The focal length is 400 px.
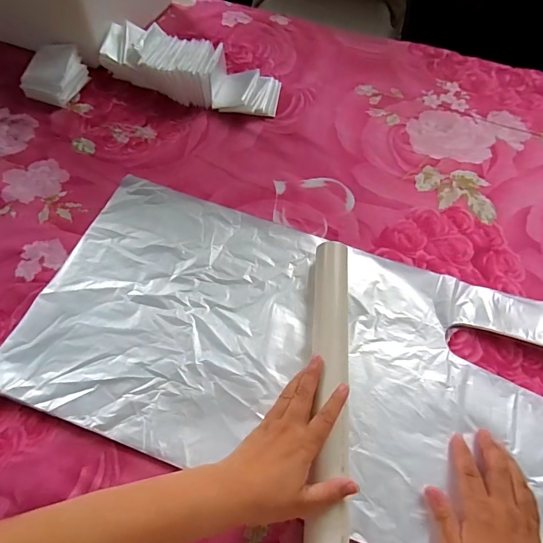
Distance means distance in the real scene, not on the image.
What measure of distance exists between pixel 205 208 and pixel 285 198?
115mm

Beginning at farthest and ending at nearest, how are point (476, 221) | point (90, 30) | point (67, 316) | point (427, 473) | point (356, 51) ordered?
point (356, 51) > point (90, 30) > point (476, 221) > point (67, 316) > point (427, 473)

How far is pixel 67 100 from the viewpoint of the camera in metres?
0.61

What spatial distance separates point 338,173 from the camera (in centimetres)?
59.0

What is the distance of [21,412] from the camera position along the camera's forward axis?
0.40 meters

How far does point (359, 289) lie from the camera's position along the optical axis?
48.6 cm

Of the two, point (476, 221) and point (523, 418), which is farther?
point (476, 221)

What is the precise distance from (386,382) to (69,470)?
334mm

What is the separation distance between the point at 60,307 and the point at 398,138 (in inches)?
21.38

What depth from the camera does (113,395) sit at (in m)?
0.41

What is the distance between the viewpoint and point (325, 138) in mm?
627

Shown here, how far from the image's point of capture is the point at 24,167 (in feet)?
1.84

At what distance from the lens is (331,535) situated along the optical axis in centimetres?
33.3

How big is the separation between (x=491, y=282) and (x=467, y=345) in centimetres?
9.9

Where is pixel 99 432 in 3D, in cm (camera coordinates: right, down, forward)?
(-17.2, 16.0, 39.4)

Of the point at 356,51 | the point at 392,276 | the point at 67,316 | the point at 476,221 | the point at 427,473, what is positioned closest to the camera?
the point at 427,473

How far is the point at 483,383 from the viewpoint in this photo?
43.7 centimetres

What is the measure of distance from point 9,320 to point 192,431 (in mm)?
248

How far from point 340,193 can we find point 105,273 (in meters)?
0.34

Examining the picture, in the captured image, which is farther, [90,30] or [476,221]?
[90,30]

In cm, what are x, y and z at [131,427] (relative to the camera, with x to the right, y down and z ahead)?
(-14.1, 15.7, 39.7)

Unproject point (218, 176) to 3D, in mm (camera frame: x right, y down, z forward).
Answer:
(-77, -138, 574)

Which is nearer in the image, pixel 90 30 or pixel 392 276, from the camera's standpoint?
pixel 392 276
